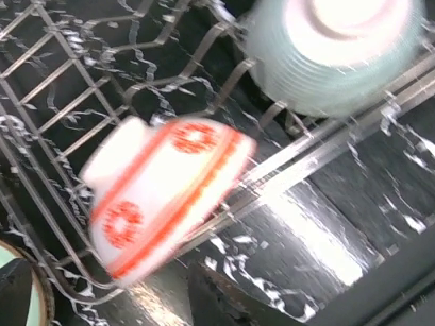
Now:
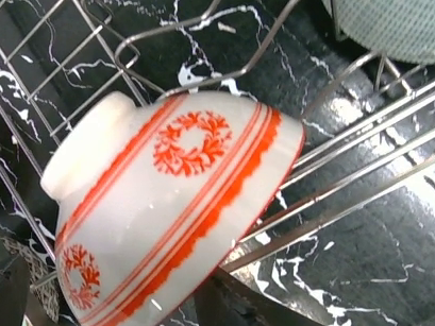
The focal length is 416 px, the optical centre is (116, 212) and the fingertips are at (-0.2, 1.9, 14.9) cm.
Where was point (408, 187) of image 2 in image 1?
[311, 201]
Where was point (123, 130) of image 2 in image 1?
[149, 135]
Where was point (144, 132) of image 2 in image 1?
[164, 134]
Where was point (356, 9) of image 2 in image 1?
[273, 79]
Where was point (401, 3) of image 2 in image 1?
[299, 78]
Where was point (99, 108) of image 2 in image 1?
[129, 124]
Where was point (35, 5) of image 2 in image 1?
[41, 67]
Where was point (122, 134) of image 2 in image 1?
[149, 136]
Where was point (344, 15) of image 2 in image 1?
[265, 83]
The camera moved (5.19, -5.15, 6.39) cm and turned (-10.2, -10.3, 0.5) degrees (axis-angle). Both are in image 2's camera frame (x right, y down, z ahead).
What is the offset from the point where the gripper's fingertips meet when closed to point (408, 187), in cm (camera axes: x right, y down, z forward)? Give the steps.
Match in image 1: (311, 201)
Lens distortion: small
Corrected for the turn = (311, 201) rotated by (10.2, 10.3, -0.5) degrees = (417, 118)
Shift in y = 118 - 187 = -69 px
Pixels from centre = 118 - 212 = -94 px
Depth = (focal length · move down - pixels from centre · move ahead) / shift = (416 · (-5.15) - (-94) · 6.39) / (-69) = (-2142.4 - (-600.66)) / (-69) = -1541.74 / (-69) = 22.3 cm
Right of the camera ≈ 15.9 cm
Down from the camera ≈ -1.3 cm
From the fingertips = (right, down, depth) - fingertips = (15.9, -1.3, 22.3) - (-0.2, 1.9, 14.9) = (16.1, -3.2, 7.4) cm
Would the fingertips close on that exact spot? no
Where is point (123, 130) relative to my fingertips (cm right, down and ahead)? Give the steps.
Match in image 1: (149, 135)
Lens distortion: small
Corrected for the turn = (149, 135) rotated by (10.2, 10.3, -0.5) degrees = (229, 50)
Shift in x = 229 - 123 = 106 px
Pixels from centre = 229 - 116 = 113 px
Depth = (focal length · move right - pixels from centre · move ahead) / shift = (416 · 5.19 - 113 · 6.39) / 106 = (2159.04 - 722.07) / 106 = 1436.97 / 106 = 13.6 cm
Right of the camera = (x - centre x) · depth / focal length = (123 - 116) · 13.6 / 416 = 0.2 cm
Down from the camera = (y - centre y) · depth / focal length = (130 - 212) · 13.6 / 416 = -2.7 cm
From the fingertips = (right, down, depth) - fingertips = (0.2, -2.7, 13.6) - (-0.2, 1.9, 14.9) = (0.4, -4.6, -1.3) cm
Would the fingertips close on that exact spot? no
